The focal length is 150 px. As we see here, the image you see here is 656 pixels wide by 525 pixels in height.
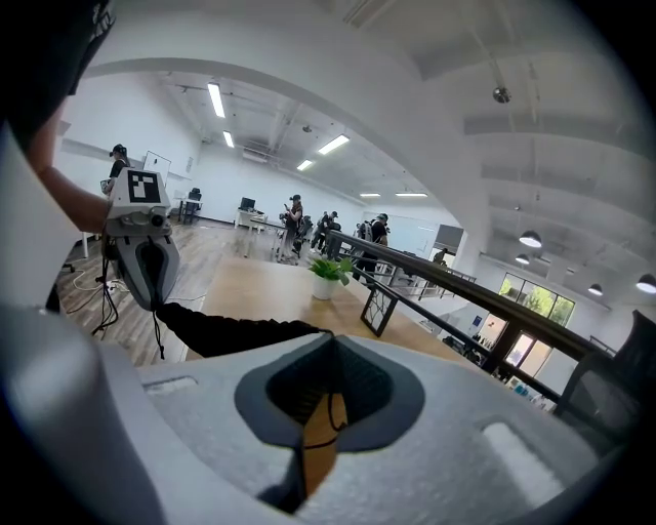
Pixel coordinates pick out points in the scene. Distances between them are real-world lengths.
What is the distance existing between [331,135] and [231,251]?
3797mm

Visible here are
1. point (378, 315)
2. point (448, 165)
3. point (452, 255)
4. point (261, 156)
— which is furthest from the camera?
point (261, 156)

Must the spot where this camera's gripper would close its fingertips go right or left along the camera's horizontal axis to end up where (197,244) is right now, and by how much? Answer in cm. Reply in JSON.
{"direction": "left", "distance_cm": 280.2}

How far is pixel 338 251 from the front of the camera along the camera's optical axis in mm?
1562

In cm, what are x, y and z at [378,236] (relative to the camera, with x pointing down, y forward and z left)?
(-36.9, 263.0, -82.1)

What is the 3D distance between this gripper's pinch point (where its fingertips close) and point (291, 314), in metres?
0.40

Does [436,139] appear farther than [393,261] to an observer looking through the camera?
Yes

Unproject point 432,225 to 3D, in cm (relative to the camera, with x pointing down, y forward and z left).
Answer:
(-110.9, 471.0, -343.3)

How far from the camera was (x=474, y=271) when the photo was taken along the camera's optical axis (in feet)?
14.69

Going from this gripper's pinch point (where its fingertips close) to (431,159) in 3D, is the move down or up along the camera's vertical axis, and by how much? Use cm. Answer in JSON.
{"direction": "up", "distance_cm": 153.5}

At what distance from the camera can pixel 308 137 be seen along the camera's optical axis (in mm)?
3753

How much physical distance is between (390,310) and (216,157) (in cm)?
702.0

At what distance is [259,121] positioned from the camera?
316.4cm

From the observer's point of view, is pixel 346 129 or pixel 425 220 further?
pixel 425 220

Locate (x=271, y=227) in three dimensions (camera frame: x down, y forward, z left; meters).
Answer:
(-0.628, 3.046, 1.256)

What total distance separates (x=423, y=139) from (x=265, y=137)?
4.62 metres

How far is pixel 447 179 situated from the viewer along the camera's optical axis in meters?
2.22

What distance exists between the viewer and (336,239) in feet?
5.07

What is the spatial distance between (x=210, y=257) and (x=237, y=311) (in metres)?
2.71

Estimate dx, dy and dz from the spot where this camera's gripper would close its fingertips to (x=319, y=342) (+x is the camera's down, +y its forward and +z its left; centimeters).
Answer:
(0.5, -1.0, 0.1)

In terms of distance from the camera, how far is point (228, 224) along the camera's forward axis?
515.5 cm

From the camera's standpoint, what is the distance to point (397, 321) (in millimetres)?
611

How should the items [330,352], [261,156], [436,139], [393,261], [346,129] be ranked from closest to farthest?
[330,352], [393,261], [436,139], [346,129], [261,156]

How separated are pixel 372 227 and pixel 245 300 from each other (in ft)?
8.32

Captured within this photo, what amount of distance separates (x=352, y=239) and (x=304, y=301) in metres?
0.87

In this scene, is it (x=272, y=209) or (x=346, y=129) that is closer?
(x=346, y=129)

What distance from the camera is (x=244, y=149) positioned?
4389 mm
